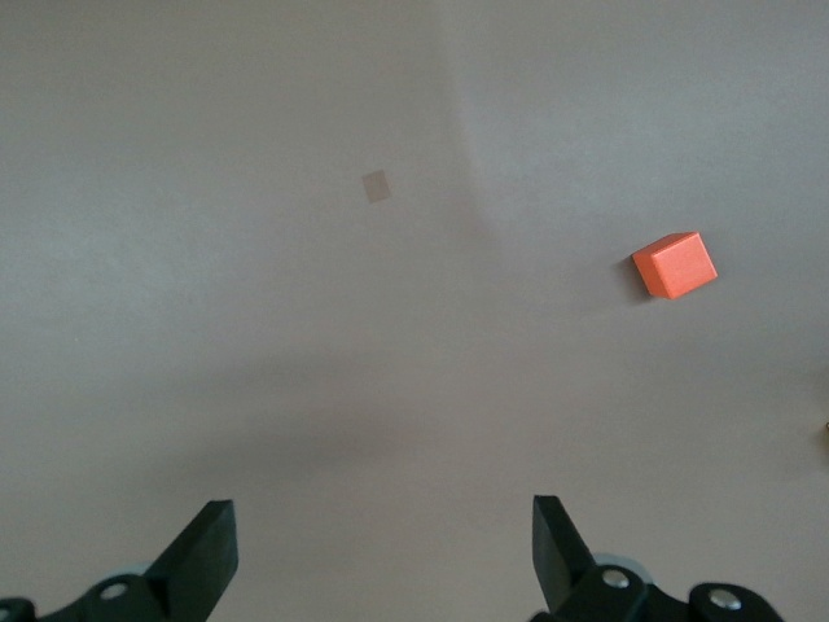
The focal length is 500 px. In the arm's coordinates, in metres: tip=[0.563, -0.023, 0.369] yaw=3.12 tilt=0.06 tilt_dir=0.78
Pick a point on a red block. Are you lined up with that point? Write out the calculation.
Red block: pixel (675, 264)
Spot straight below the gripper: (423, 329)
Gap right in the picture ~ 0.241 m
Gap up in the picture ~ 0.066 m
Picture right, in the arm's axes = (cos(yaw), sin(yaw)) = (cos(3.12), sin(3.12)) = (-1.000, 0.022)
Picture up, in the arm's axes = (-sin(yaw), cos(yaw)) = (-0.022, -1.000)
Move = gap right * picture right + gap up * picture up = 0.241 * (-1.000, 0.022) + 0.066 * (-0.022, -1.000) = (-0.242, -0.061) m
New position = tip + move = (0.563, -0.023) + (-0.242, -0.061) = (0.321, -0.084) m
Distance to move = sqrt((-0.242)**2 + (-0.061)**2) = 0.250 m
Lined up (within 0.02 m)? 0.250 >= 0.02, so no
